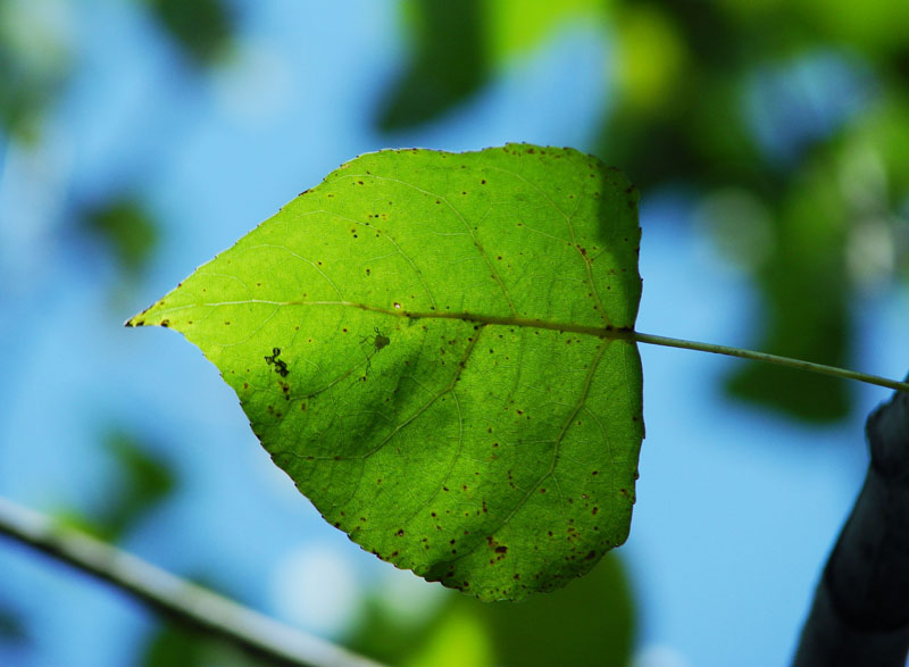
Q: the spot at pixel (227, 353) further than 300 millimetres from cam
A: No.
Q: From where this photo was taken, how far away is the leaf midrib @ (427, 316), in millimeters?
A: 158 millimetres.
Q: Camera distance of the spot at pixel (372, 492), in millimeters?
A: 155 millimetres.
